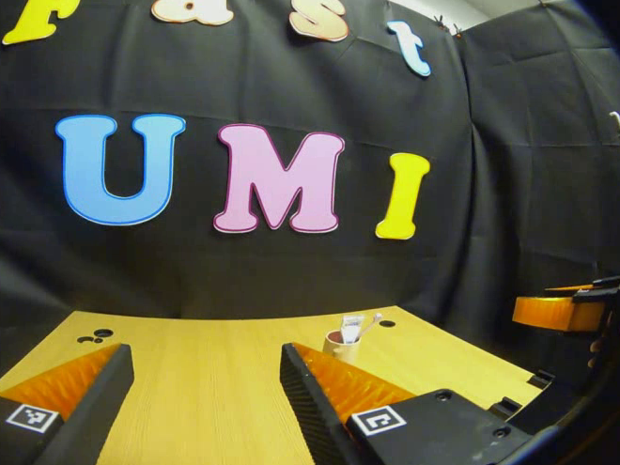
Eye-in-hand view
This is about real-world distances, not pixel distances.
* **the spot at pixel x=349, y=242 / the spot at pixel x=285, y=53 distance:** 0.565 m
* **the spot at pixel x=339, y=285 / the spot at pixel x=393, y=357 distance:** 0.274 m
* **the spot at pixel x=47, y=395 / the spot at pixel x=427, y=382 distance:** 0.696 m
